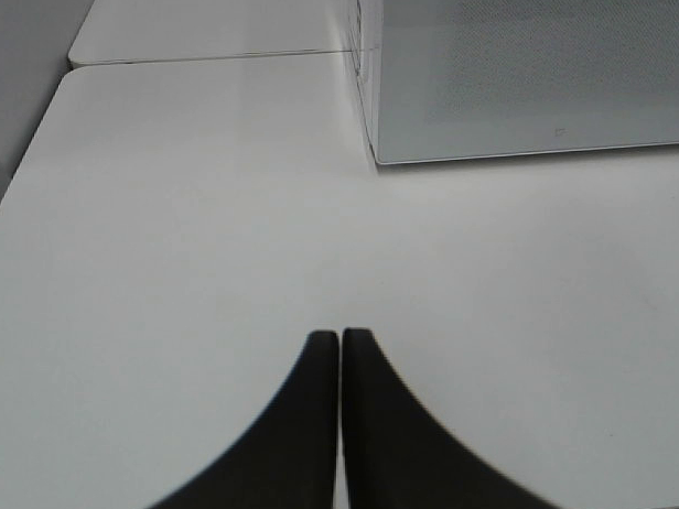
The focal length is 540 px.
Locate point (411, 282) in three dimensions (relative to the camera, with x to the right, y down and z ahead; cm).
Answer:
(6.0, 2.3, 45.3)

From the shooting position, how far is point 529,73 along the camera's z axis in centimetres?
46.3

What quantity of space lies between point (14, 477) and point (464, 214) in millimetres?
399

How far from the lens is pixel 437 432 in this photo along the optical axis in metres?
0.078

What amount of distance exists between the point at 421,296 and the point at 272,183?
19.5cm

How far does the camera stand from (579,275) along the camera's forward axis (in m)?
0.453

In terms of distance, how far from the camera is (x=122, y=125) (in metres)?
0.611

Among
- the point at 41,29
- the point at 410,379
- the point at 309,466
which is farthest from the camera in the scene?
the point at 41,29

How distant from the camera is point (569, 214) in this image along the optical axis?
1.634 ft

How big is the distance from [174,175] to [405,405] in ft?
1.669

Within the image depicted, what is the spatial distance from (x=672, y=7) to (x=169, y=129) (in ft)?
1.608

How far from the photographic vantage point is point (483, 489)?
0.064m

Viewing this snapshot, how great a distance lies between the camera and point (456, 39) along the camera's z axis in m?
0.434

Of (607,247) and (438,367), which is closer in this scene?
(438,367)

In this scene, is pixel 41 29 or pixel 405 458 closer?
pixel 405 458

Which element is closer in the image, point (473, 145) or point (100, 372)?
point (100, 372)

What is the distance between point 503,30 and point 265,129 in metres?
0.274

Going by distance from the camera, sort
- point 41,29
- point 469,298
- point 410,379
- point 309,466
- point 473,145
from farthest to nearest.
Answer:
1. point 41,29
2. point 473,145
3. point 469,298
4. point 410,379
5. point 309,466

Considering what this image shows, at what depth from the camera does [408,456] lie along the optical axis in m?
0.072

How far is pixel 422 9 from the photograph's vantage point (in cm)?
41.3

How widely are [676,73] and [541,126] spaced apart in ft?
0.383

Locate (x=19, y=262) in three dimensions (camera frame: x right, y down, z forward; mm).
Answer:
(-281, 7, 481)

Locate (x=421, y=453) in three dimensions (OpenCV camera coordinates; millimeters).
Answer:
(11, 26, 73)
